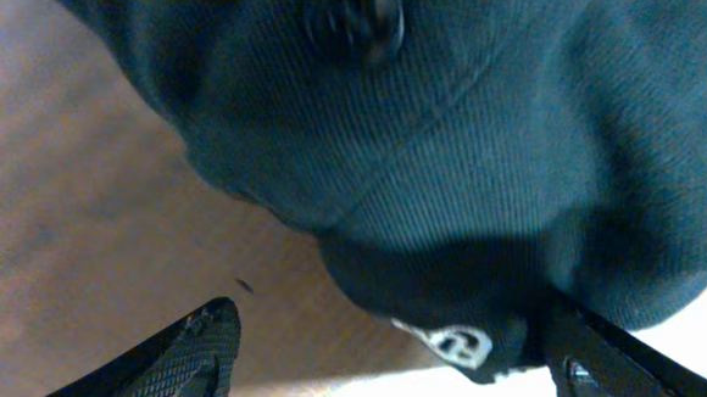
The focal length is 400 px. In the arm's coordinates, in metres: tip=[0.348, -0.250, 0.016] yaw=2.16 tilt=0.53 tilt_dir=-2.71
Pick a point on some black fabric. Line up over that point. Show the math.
Black fabric: pixel (543, 158)
Spot straight below the gripper: (389, 318)
Offset right in the picture ≈ 0.024 m
Offset up in the picture ≈ 0.036 m
Picture right, in the arm's axes = (cos(yaw), sin(yaw)) = (cos(2.16), sin(2.16)) = (-0.556, 0.831)
Picture up, in the arm's axes = (-sin(yaw), cos(yaw)) = (-0.831, -0.556)
Move = offset right · picture right + offset up · picture up = 0.024 · (-0.556, 0.831) + 0.036 · (-0.831, -0.556) = (-0.043, 0.000) m
Target = tip + move = (0.348, -0.250) + (-0.043, 0.000) = (0.305, -0.250) m
Length of the move = √((-0.043)² + 0.000²) = 0.043 m
Lined up already (within 0.02 m)? 0.043 ≥ 0.02, so no
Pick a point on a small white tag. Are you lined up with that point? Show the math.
Small white tag: pixel (458, 342)
Spot straight below the gripper: (389, 318)
Offset right in the picture ≈ 0.013 m
Offset up in the picture ≈ -0.002 m
Picture right, in the arm's axes = (cos(yaw), sin(yaw)) = (cos(2.16), sin(2.16)) = (-0.556, 0.831)
Picture up, in the arm's axes = (-sin(yaw), cos(yaw)) = (-0.831, -0.556)
Move = offset right · picture right + offset up · picture up = 0.013 · (-0.556, 0.831) + (-0.002) · (-0.831, -0.556) = (-0.006, 0.012) m
Target = tip + move = (0.348, -0.250) + (-0.006, 0.012) = (0.342, -0.238) m
Length of the move = √((-0.006)² + 0.012²) = 0.013 m
Lined up (within 0.02 m)? 0.013 < 0.02, so yes
